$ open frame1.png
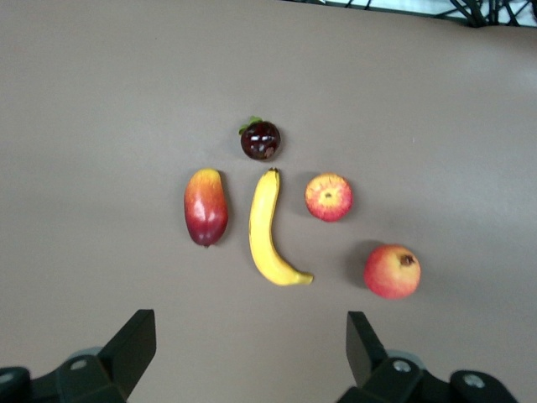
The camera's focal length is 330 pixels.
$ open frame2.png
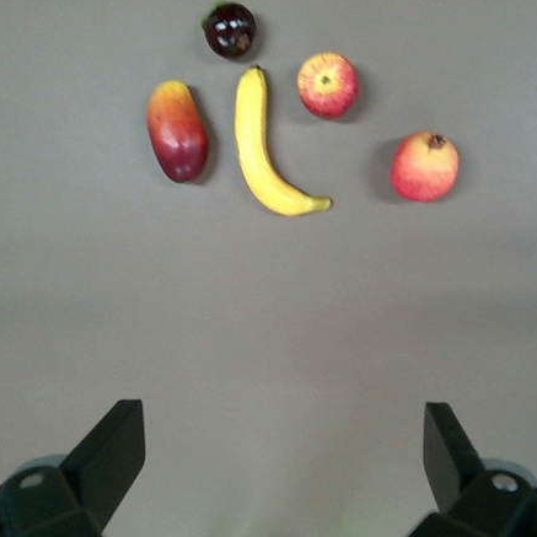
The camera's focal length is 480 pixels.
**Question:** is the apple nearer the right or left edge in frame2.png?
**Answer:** right

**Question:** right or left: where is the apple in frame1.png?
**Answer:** right

